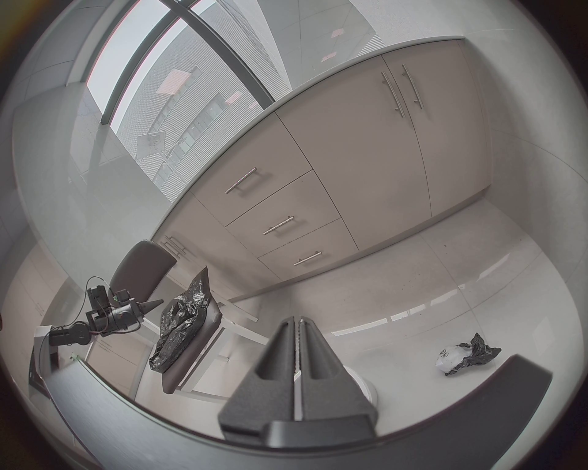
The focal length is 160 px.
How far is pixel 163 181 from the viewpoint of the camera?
3.639ft

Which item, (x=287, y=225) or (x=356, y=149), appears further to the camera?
(x=287, y=225)

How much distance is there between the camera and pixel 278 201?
1.908 feet

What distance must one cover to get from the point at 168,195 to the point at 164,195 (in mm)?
53

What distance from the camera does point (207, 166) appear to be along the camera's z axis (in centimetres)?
49.5

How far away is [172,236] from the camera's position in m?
0.72

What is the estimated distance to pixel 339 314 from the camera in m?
0.67

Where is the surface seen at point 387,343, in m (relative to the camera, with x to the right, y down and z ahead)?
(0.343, 0.395, 0.462)

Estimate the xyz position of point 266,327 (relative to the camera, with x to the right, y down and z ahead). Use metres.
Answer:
(-0.160, 0.540, 0.843)

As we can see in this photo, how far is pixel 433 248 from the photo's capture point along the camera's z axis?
588 millimetres

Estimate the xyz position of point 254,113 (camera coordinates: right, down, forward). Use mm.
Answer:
(-236, -723, 779)

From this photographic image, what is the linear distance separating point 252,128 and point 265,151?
82 mm

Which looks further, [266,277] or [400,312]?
[266,277]

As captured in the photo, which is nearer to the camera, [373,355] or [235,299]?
[373,355]

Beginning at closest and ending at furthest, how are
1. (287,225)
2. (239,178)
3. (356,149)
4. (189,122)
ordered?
(356,149) < (239,178) < (287,225) < (189,122)

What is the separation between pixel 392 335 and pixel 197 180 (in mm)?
942

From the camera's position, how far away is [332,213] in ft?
1.96

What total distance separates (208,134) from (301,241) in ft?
3.09

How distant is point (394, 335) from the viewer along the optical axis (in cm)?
46.7

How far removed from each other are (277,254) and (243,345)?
0.63m

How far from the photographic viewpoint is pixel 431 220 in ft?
2.06

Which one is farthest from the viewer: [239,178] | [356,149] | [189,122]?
[189,122]

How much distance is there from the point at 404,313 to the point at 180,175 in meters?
1.67
